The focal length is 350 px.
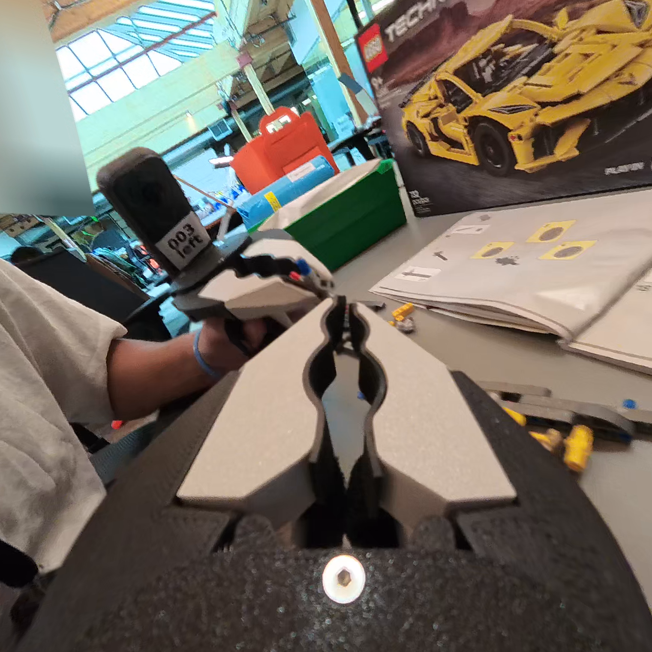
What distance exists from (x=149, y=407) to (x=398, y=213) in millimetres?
464

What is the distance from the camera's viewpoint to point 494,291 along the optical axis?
282 mm

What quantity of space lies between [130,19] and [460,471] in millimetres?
7138

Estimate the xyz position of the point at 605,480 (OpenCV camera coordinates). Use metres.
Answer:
(0.132, 0.073, 0.150)

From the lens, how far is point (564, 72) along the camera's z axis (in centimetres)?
32.3

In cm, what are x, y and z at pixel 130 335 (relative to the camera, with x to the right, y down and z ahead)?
(-67.1, 4.0, 125.6)

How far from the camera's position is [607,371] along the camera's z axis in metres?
0.19

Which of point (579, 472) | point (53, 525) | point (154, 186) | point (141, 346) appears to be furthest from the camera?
point (141, 346)

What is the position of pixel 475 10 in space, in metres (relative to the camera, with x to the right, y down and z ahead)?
(0.153, -0.315, 0.352)

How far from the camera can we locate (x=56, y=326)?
1.251 ft

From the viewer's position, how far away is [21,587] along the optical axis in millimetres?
217

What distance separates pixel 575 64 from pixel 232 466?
440 millimetres

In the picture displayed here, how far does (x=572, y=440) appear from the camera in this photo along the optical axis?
0.531ft

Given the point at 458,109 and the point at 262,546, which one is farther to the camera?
the point at 458,109

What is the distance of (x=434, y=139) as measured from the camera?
0.47 m

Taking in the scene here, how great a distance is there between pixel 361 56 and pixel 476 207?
259 millimetres

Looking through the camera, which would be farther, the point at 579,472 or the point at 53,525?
the point at 53,525

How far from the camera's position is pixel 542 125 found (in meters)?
0.36

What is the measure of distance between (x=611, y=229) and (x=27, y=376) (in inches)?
20.16

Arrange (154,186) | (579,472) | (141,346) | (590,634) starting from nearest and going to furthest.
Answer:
1. (590,634)
2. (579,472)
3. (154,186)
4. (141,346)

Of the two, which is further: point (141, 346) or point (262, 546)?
point (141, 346)

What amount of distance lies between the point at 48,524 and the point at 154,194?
0.853 ft

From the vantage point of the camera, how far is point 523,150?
1.281 ft
